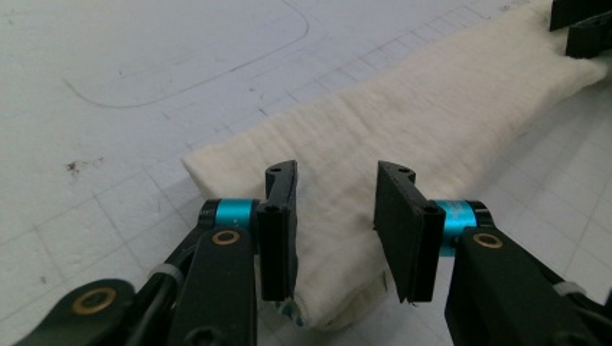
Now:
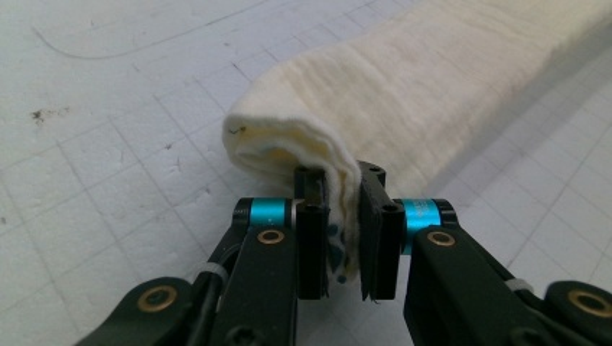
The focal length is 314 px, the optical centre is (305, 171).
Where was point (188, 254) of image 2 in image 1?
hidden
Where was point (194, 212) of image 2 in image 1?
hidden
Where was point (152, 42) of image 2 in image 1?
[179, 89]
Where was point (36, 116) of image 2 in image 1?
[71, 167]
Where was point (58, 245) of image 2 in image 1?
hidden
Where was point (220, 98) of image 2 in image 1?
[250, 144]
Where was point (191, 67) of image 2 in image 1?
[219, 113]
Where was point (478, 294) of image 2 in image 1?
on the gripper
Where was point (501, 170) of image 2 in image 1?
[526, 206]
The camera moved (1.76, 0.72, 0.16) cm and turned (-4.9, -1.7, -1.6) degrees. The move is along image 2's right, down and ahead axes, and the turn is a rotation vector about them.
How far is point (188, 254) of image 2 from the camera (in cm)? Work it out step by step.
In image 1: hidden, so can't triangulate
Estimated depth ≈ 10.1 cm
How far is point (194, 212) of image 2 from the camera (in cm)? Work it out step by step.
In image 1: hidden, so can't triangulate
Estimated depth ≈ 10.9 cm
